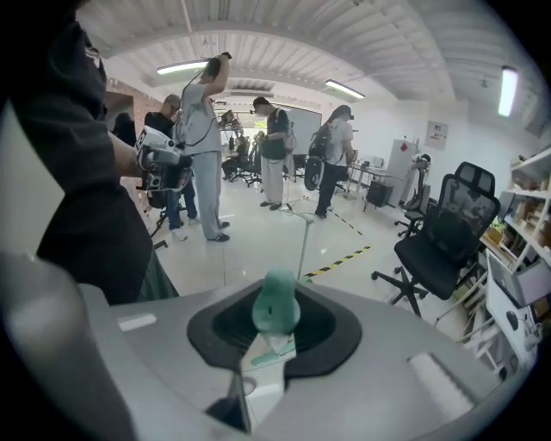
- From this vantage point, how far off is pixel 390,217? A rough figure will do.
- 2.2 m
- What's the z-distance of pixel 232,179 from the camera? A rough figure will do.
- 3.7 m
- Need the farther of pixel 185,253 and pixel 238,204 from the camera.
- pixel 238,204
